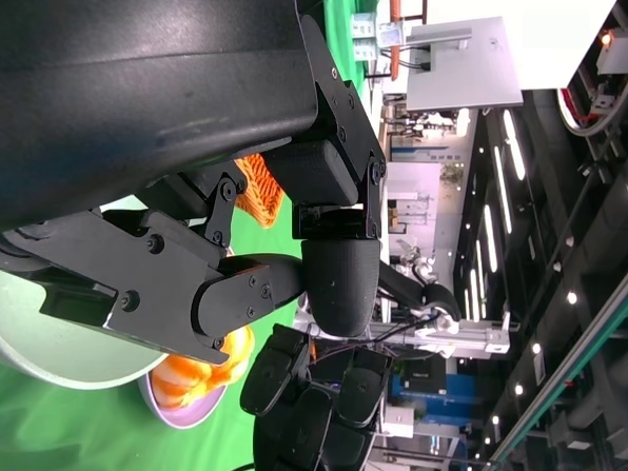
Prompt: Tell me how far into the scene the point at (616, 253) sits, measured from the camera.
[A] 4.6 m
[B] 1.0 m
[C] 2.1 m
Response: [A] 4.6 m

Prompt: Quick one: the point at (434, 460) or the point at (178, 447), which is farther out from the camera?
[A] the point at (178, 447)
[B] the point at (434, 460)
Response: [B] the point at (434, 460)

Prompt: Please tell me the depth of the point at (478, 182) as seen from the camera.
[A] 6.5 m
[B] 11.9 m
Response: [A] 6.5 m

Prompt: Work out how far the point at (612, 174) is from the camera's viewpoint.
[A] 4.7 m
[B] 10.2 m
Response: [A] 4.7 m

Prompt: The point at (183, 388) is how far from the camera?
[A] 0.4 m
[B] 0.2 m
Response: [A] 0.4 m

